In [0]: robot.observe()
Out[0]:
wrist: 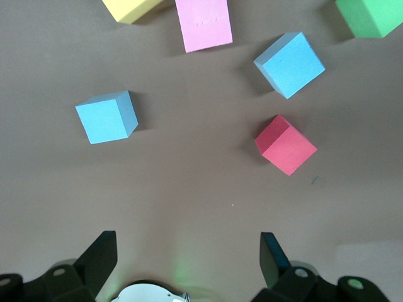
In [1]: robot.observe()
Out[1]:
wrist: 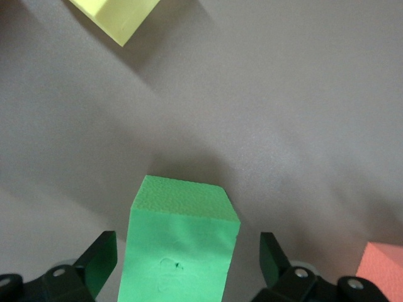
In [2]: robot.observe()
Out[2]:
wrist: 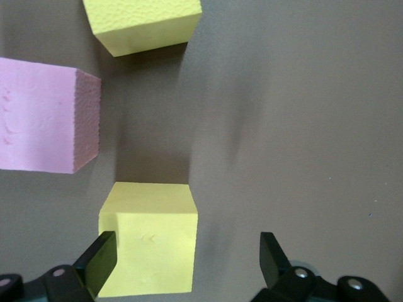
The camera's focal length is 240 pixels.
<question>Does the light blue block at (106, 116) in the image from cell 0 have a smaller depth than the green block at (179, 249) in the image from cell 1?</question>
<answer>No</answer>
